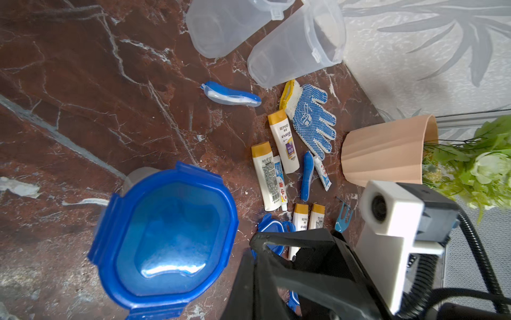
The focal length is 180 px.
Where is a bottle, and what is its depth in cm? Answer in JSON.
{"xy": [277, 119], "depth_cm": 34.0}
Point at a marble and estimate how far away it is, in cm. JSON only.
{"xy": [107, 109], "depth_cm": 20.4}
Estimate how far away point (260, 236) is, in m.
0.17
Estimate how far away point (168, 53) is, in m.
0.24
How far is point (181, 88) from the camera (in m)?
0.25
